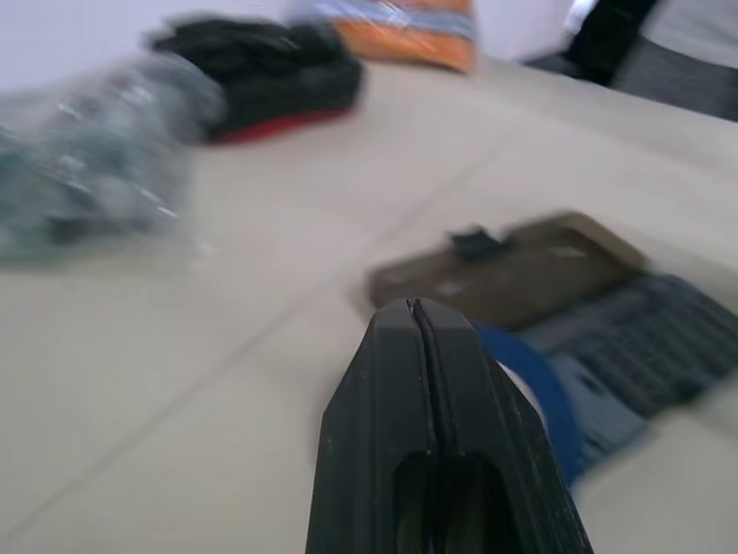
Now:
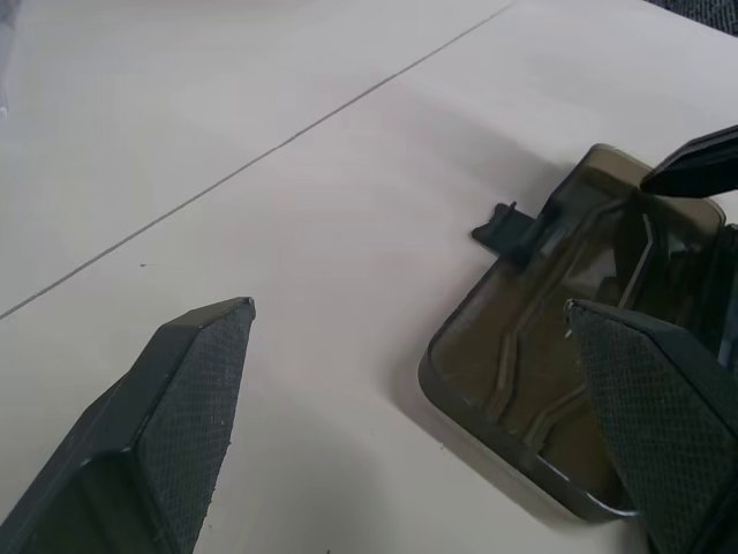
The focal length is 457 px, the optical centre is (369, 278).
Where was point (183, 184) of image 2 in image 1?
[291, 259]
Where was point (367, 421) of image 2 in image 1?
hidden
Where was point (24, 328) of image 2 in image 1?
[214, 353]
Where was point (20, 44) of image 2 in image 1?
[171, 167]
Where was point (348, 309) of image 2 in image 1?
hidden
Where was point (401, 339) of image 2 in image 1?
hidden
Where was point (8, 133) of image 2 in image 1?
[178, 230]
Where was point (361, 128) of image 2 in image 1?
[406, 212]
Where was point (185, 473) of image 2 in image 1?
on the gripper
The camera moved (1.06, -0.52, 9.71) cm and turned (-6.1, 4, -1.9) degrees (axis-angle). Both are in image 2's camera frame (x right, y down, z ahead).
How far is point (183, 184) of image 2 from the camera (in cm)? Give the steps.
In image 1: (291, 259)
Lens distortion: small
Corrected for the turn = (291, 259) rotated by (6.1, -4, 1.9) degrees = (258, 206)
Disparity in x = 258 - 183 = 75 px
Pixels from centre = 258 - 369 = -111 px
Depth = (focal length * move right - pixels from centre * move ahead) / disparity = (457 * 1.06 - (-111) * 9.71) / 75 = (484.42 - (-1077.81)) / 75 = 1562.23 / 75 = 20.8 cm
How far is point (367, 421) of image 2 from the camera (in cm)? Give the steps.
In image 1: hidden, so can't triangulate
Estimated depth ~ 14.7 cm
